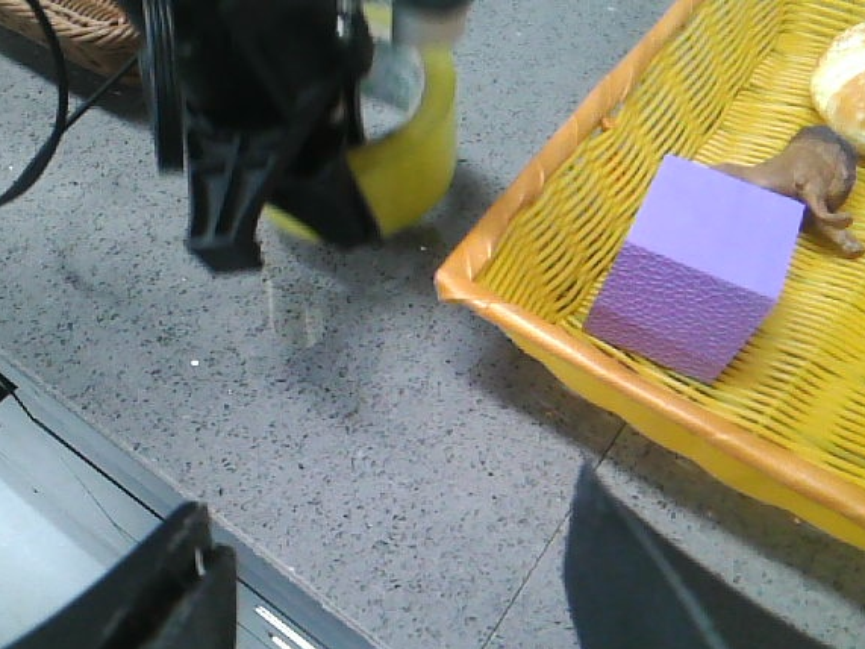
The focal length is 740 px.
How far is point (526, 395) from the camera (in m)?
0.340
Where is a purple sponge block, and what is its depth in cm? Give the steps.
Pixel: (699, 272)
Edges: (657, 360), (742, 183)
Span in pixels = √((742 - 657)² + (360 - 183)²) = 196 px
Actual span ≈ 8.1 cm
Distance from the camera = focal length · actual span / span in pixels = 740 · 8.1 / 196 = 30.6 cm
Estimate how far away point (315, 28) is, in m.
0.256
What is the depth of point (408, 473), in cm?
31.8
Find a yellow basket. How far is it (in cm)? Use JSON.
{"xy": [712, 87], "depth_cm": 42.8}
